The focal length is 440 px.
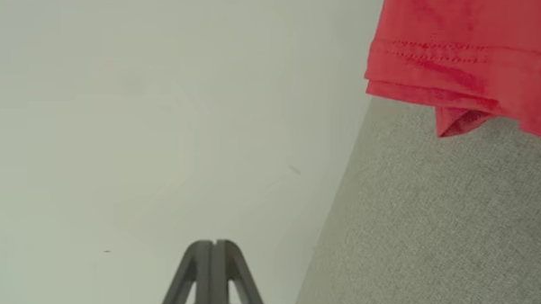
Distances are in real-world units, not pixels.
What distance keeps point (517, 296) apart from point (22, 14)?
529 millimetres

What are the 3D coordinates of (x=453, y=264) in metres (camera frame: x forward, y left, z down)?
(0.232, -0.094, 0.059)

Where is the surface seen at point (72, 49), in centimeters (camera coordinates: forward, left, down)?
(50.9, 23.0, -12.0)

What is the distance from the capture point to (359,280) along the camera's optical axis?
1.102 feet

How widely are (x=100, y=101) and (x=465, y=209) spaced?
1.433ft

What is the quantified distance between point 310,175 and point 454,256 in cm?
36.7

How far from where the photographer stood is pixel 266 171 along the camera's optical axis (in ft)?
1.931

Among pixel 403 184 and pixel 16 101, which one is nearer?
pixel 403 184

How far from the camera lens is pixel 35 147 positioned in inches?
21.18

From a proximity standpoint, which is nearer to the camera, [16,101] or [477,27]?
[477,27]

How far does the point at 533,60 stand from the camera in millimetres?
136

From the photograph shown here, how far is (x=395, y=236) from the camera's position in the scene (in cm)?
30.1

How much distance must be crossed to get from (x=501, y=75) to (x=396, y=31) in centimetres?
5.9

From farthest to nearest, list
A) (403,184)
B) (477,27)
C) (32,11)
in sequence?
(32,11)
(403,184)
(477,27)

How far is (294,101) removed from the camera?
1.832ft

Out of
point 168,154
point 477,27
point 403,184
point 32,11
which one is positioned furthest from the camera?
point 168,154

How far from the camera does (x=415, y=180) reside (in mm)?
296

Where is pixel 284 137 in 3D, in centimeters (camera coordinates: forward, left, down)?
(57.4, -1.6, -1.8)

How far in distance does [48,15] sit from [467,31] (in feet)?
1.533

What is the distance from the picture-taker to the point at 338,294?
366 millimetres

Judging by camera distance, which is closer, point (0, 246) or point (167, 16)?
point (167, 16)

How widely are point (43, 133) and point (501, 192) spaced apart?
50.7cm

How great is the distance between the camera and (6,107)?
515mm
